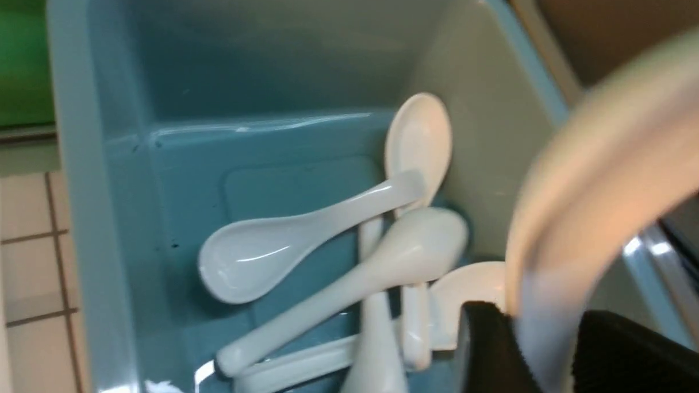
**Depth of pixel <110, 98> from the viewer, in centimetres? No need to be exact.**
21 centimetres

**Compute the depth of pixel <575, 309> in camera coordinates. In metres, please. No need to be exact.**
0.12 metres

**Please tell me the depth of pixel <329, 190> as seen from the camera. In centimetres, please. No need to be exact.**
29 centimetres

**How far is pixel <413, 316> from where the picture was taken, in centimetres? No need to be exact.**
25 centimetres

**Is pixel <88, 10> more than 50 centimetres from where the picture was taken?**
nope

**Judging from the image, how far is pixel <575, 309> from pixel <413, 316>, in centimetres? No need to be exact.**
14 centimetres

